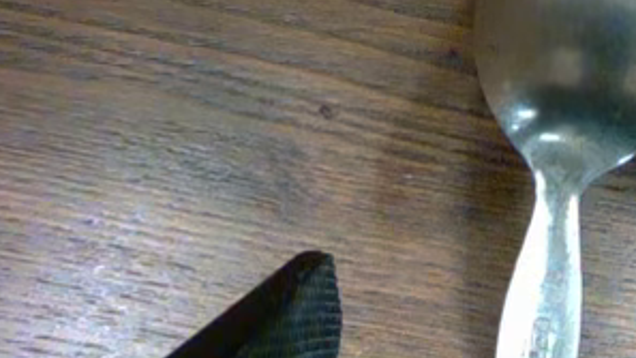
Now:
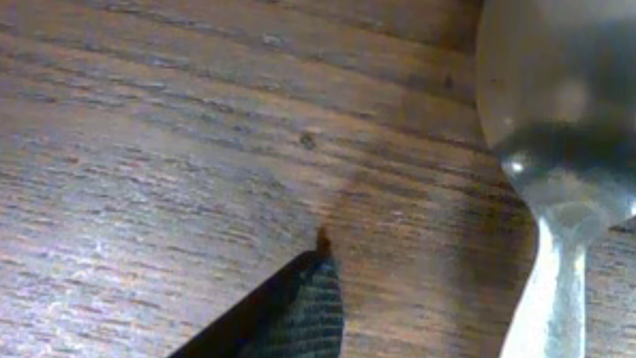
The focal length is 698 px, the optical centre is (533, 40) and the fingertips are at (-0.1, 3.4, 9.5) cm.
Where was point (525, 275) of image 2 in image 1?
[524, 232]
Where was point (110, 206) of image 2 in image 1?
[148, 175]
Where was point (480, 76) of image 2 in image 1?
[480, 47]
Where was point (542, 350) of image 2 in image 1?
[542, 298]
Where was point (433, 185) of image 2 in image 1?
[440, 150]
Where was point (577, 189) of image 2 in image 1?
[570, 150]
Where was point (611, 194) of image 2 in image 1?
[601, 153]
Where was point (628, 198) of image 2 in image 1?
[616, 157]
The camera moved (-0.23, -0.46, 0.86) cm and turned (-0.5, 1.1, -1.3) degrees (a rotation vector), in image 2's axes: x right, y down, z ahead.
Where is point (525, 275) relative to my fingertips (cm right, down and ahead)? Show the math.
In image 1: (524, 232)
Lens distortion: small
With the camera's turn undone = (524, 232) rotated by (0.5, -1.1, 1.3) degrees = (506, 225)
Disparity in y = 225 - 275 = -50 px
Pixels from centre = 225 - 40 = 185 px
Depth = (focal length * move down - pixels from centre * move ahead) / disparity = (698 * (-0.46) - 185 * 0.86) / (-50) = (-321.08 - 159.1) / (-50) = -480.18 / (-50) = 9.6 cm
Right of the camera = (x - centre x) * depth / focal length = (525 - 533) * 9.6 / 698 = -0.1 cm
Down from the camera = (y - centre y) * depth / focal length = (275 - 40) * 9.6 / 698 = 3.2 cm
Offset = (right, down, depth) - fingertips = (-0.1, 3.2, 9.6) - (-0.1, 3.4, 9.5) = (0.0, -0.2, 0.1) cm
If I closed now, would that point be between the fingertips? yes
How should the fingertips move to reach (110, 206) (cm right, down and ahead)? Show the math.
In image 1: (148, 175)
Lens distortion: small
With the camera's turn undone = (148, 175) rotated by (0.5, -1.1, 1.3) degrees = (128, 161)
Disparity in y = 161 - 206 = -45 px
Pixels from centre = 161 - 40 = 121 px
Depth = (focal length * move down - pixels from centre * move ahead) / disparity = (698 * (-0.46) - 121 * 0.86) / (-45) = (-321.08 - 104.06) / (-45) = -425.14 / (-45) = 9.4 cm
Right of the camera = (x - centre x) * depth / focal length = (110 - 533) * 9.4 / 698 = -5.7 cm
Down from the camera = (y - centre y) * depth / focal length = (206 - 40) * 9.4 / 698 = 2.2 cm
Offset = (right, down, depth) - fingertips = (-5.7, 2.2, 9.4) - (-0.1, 3.4, 9.5) = (-5.6, -1.2, -0.1) cm
If I closed now, would that point be between the fingertips? no
